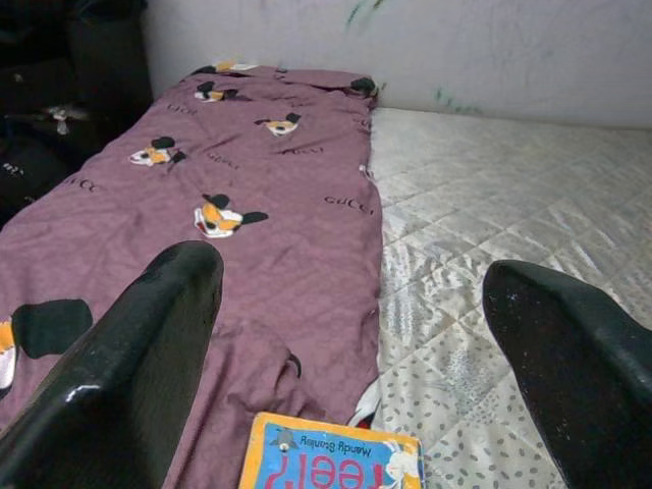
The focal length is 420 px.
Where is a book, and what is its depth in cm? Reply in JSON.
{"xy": [332, 465], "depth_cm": 38.0}
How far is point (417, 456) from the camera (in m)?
0.398
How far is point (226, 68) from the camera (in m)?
1.299
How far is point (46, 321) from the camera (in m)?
0.508
